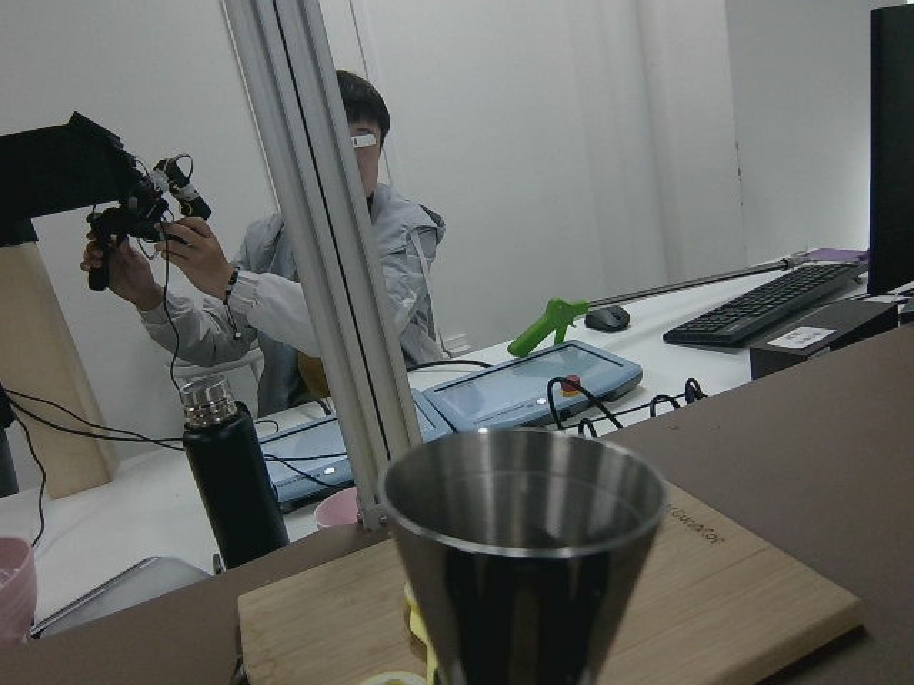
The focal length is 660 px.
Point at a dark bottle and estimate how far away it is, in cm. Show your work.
Pixel: (220, 435)
Endpoints: (196, 479), (262, 457)
Span in pixels = sqrt((262 - 196)^2 + (479 - 457)^2) = 70 px
Actual span ≈ 6.7 cm
Distance = focal length * actual span / span in pixels = 660 * 6.7 / 70 = 63.2 cm
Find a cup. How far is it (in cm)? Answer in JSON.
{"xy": [17, 560], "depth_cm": 70.0}
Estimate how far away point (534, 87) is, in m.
2.575
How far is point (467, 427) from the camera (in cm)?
92.1
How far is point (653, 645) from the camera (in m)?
0.362
